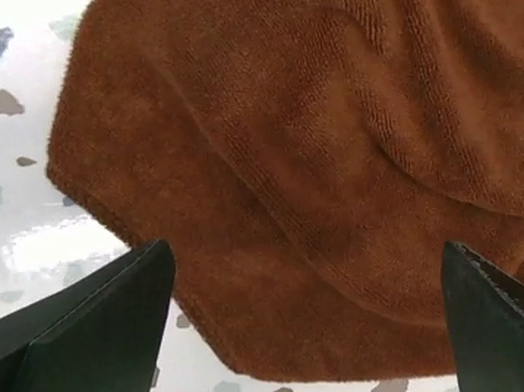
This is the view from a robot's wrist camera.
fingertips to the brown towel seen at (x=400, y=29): 88 millimeters.
